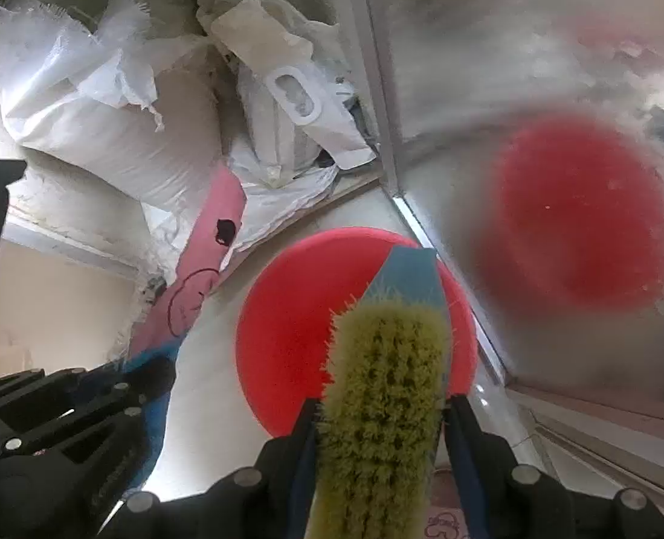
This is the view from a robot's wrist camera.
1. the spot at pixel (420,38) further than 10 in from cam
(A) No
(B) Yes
(A) No
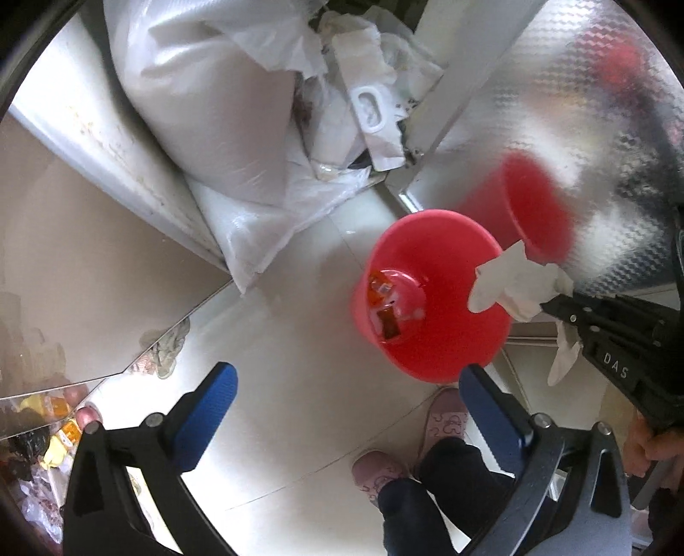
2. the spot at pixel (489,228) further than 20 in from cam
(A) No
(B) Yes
(A) No
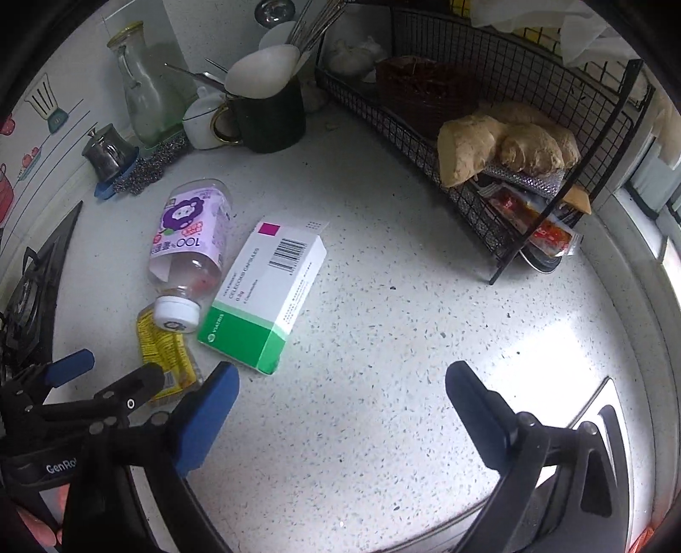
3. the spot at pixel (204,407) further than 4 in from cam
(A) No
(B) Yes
(A) No
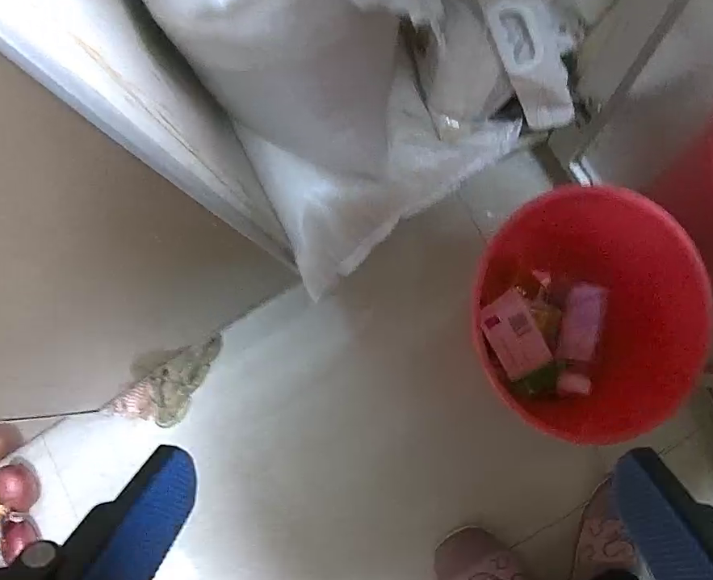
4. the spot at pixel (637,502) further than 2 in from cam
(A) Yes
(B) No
(A) Yes
